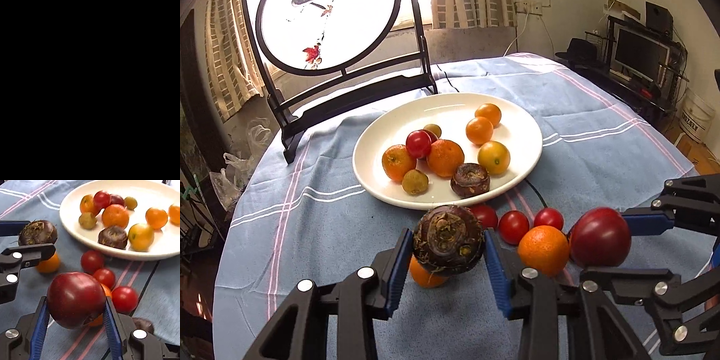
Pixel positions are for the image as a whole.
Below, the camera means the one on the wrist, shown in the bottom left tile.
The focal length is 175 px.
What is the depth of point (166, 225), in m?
0.271
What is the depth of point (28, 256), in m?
0.142
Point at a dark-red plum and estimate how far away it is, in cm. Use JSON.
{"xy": [75, 299], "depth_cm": 10.1}
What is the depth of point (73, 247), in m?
0.267
